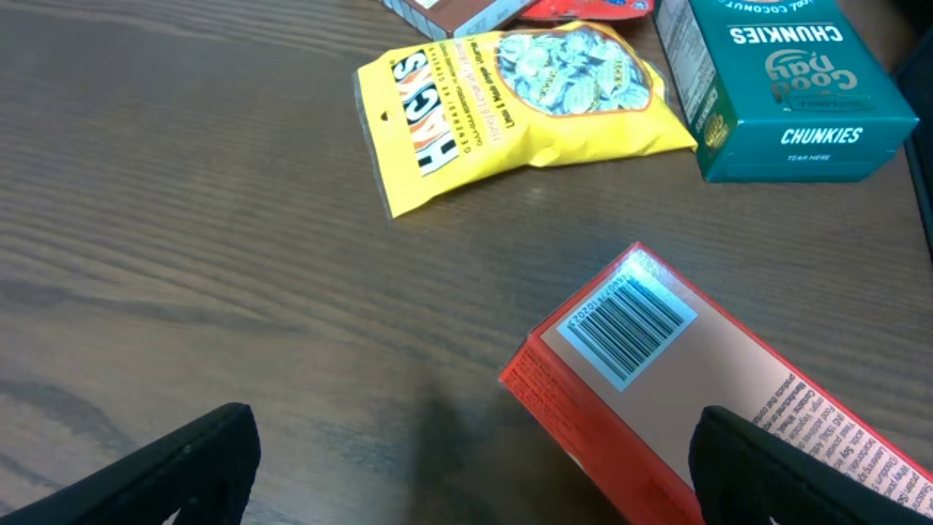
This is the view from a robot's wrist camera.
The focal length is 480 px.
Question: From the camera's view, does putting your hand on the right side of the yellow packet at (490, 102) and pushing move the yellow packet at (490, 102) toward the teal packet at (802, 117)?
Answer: no

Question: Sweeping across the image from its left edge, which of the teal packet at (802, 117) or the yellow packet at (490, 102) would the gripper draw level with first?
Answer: the yellow packet

